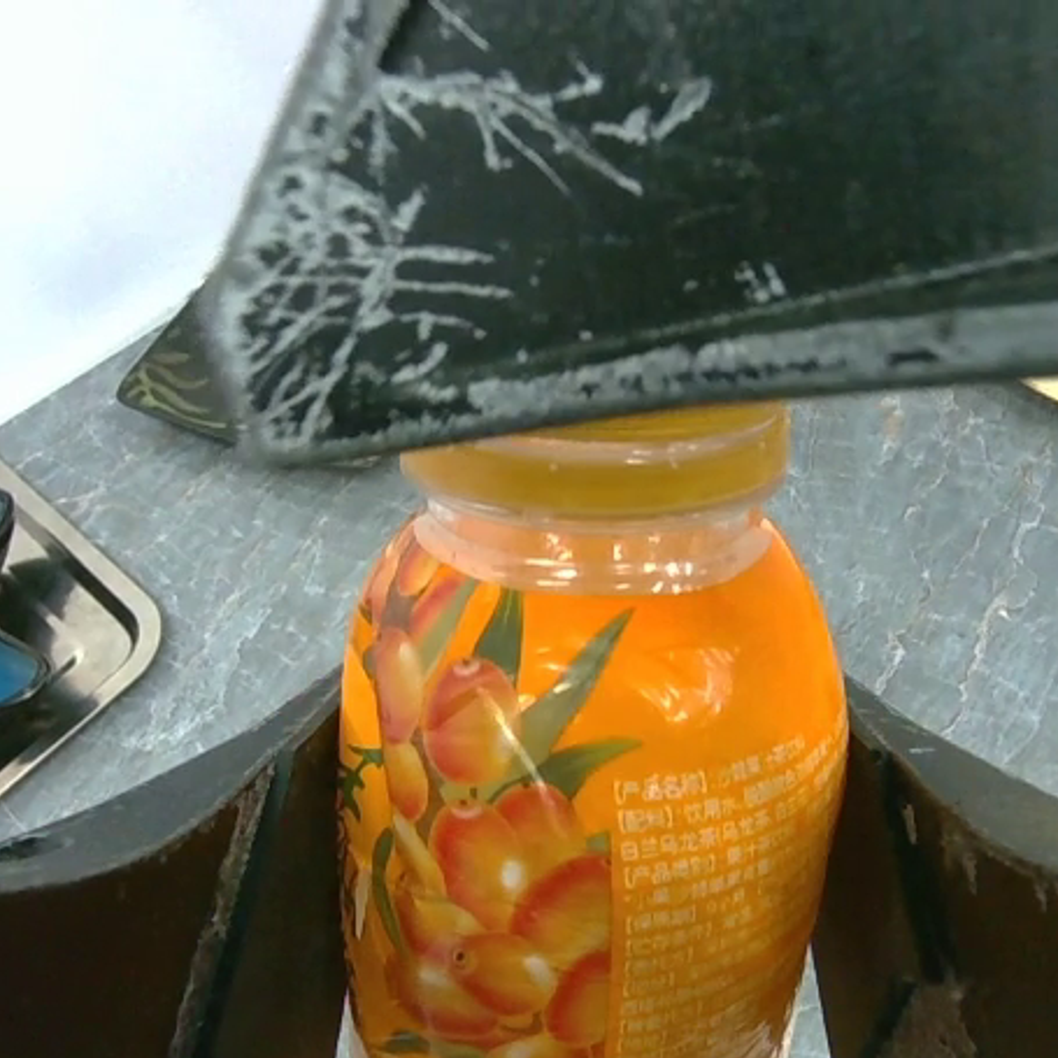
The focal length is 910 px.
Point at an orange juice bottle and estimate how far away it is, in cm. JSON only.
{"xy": [594, 738], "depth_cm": 8.1}
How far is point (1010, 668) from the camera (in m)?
0.479
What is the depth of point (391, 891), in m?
0.079
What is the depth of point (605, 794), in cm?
8.1
